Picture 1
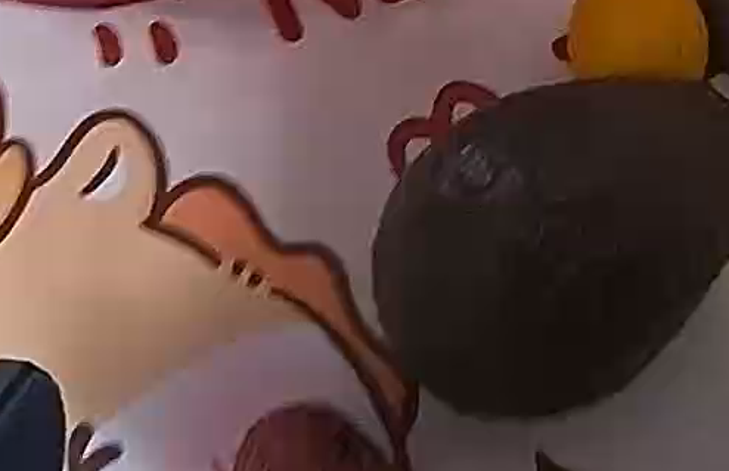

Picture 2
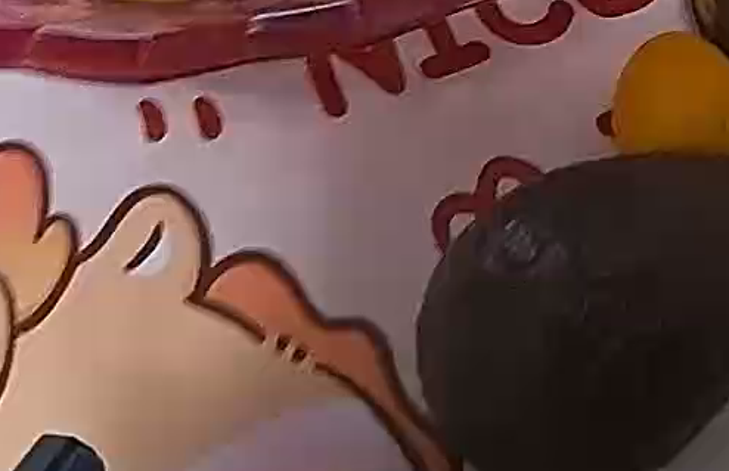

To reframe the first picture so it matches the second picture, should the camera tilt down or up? Up.
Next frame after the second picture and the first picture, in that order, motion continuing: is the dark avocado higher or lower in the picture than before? Higher.
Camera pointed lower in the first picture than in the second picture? Yes.
